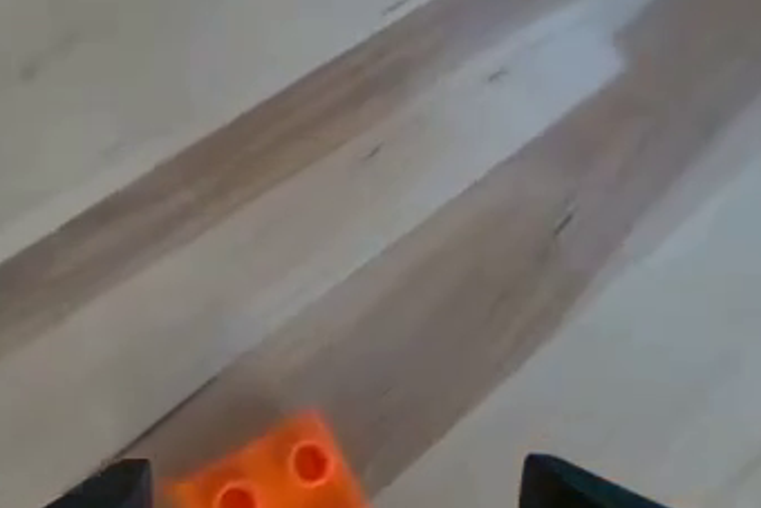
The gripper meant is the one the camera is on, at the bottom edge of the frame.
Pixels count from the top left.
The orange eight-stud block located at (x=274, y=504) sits 3.2 cm from the gripper's fingertips.
